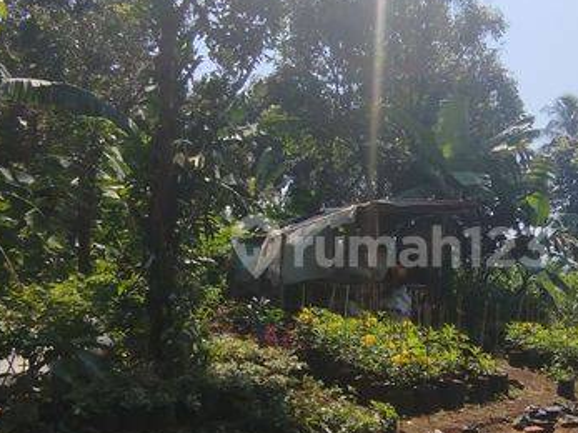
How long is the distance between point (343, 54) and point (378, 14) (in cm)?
167

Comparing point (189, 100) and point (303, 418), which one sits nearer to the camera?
point (303, 418)

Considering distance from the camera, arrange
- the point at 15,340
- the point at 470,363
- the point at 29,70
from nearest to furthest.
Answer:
the point at 15,340 < the point at 470,363 < the point at 29,70

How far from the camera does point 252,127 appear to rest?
7630mm

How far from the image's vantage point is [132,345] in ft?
21.0

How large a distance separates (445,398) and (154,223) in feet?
13.6

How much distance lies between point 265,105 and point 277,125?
8437 mm

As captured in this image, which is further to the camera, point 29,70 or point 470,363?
point 29,70

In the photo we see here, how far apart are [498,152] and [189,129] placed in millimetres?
8916

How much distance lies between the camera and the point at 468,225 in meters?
13.2

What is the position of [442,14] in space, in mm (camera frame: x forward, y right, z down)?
(18334, 5008, -6559)

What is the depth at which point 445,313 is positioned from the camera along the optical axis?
1184 centimetres

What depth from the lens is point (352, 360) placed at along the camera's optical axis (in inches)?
286

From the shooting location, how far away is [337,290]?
12203mm

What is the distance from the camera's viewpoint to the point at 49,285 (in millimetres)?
6073

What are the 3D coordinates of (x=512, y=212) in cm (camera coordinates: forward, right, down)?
(1319, 540, -11)

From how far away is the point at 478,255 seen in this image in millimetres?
12762

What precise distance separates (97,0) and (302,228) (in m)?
10.2

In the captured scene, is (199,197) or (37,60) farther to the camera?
(37,60)

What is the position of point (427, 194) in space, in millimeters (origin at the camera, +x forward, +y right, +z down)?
(14287, 3551, -577)

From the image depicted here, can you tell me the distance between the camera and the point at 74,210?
29.5ft

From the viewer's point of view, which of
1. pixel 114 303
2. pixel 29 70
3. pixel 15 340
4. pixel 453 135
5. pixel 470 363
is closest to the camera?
pixel 15 340

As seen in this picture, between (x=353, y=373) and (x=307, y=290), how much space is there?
221 inches
